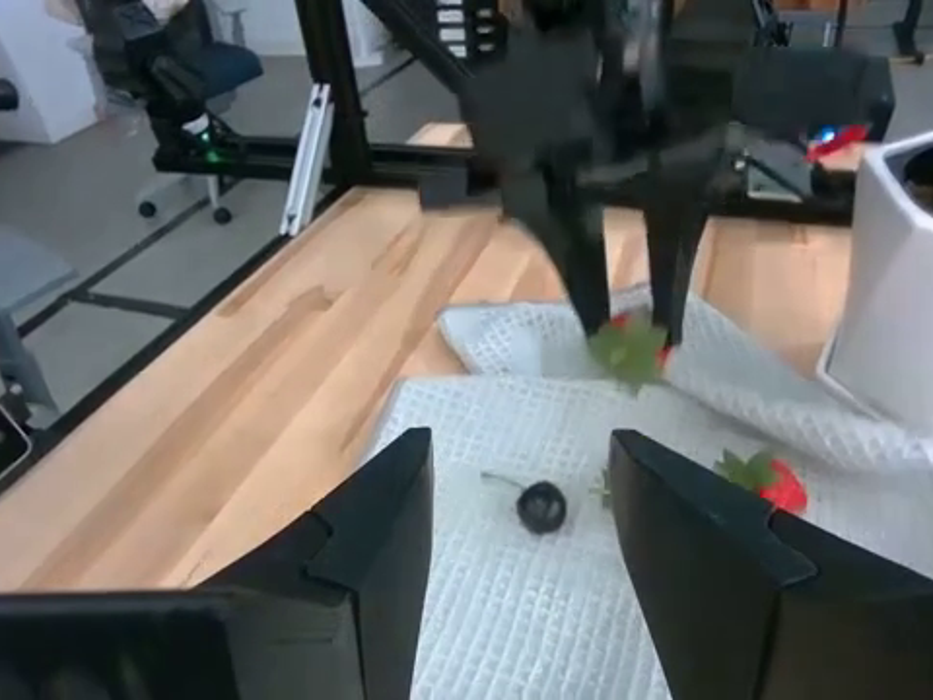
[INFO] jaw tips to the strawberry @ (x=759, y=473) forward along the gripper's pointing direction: 17 centimetres.
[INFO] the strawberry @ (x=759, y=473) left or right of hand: Right.
